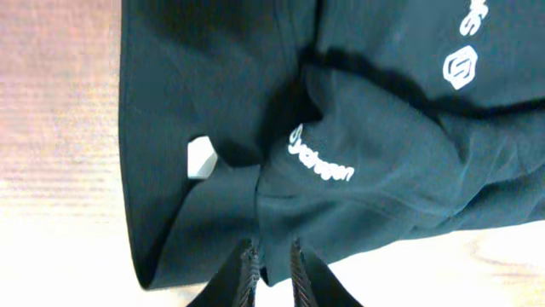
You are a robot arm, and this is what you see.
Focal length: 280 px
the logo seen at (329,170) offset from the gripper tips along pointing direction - 0.055 metres
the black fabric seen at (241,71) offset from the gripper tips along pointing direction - 0.085 metres
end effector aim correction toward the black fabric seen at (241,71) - left: 0.017 metres / up: 0.046 metres
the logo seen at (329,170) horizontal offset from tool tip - right: 0.030 metres
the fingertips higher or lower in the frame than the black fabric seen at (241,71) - lower
